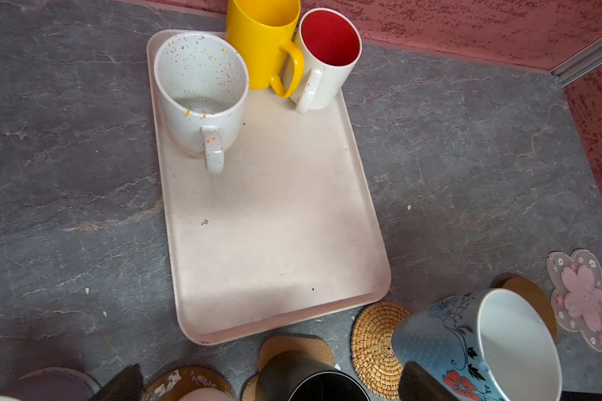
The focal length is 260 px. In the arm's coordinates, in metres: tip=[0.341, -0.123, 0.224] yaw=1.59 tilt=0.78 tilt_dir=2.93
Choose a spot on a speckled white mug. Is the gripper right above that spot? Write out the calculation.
Speckled white mug: at (201, 92)
Spot straight below the gripper: (226, 334)
Error right in the picture ≈ -0.045 m
Error up in the picture ≈ 0.273 m
Picture right, in the arm's axes = (cos(yaw), sin(yaw)) = (cos(1.59), sin(1.59)) = (-0.019, 1.000)
Picture up, in the arm's axes = (-sin(yaw), cos(yaw)) = (-1.000, -0.019)
Move = error right × picture right + error up × picture up = -0.045 × (-0.019, 1.000) + 0.273 × (-1.000, -0.019) = (-0.272, -0.050) m
Goal = tip + move = (0.341, -0.123) + (-0.272, -0.050) = (0.069, -0.173) m
Length of the move = √((-0.272)² + (-0.050)²) = 0.277 m
Lined up (within 0.02 m)? 0.277 ≥ 0.02, so no
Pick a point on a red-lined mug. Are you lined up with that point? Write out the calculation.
Red-lined mug: at (328, 54)
Spot straight below the gripper: (226, 334)
Error right in the picture ≈ 0.124 m
Error up in the picture ≈ 0.346 m
Picture right, in the arm's axes = (cos(yaw), sin(yaw)) = (cos(1.59), sin(1.59)) = (-0.019, 1.000)
Picture up, in the arm's axes = (-sin(yaw), cos(yaw)) = (-1.000, -0.019)
Move = error right × picture right + error up × picture up = 0.124 × (-0.019, 1.000) + 0.346 × (-1.000, -0.019) = (-0.348, 0.117) m
Goal = tip + move = (0.341, -0.123) + (-0.348, 0.117) = (-0.007, -0.006) m
Length of the move = √((-0.348)² + 0.117²) = 0.367 m
Lined up (within 0.02 m)? 0.367 ≥ 0.02, so no
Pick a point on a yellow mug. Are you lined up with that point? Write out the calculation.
Yellow mug: at (260, 37)
Spot straight below the gripper: (226, 334)
Error right in the picture ≈ 0.018 m
Error up in the picture ≈ 0.296 m
Picture right, in the arm's axes = (cos(yaw), sin(yaw)) = (cos(1.59), sin(1.59)) = (-0.019, 1.000)
Picture up, in the arm's axes = (-sin(yaw), cos(yaw)) = (-1.000, -0.019)
Move = error right × picture right + error up × picture up = 0.018 × (-0.019, 1.000) + 0.296 × (-1.000, -0.019) = (-0.296, 0.012) m
Goal = tip + move = (0.341, -0.123) + (-0.296, 0.012) = (0.045, -0.111) m
Length of the move = √((-0.296)² + 0.012²) = 0.296 m
Lined up (within 0.02 m)? 0.296 ≥ 0.02, so no
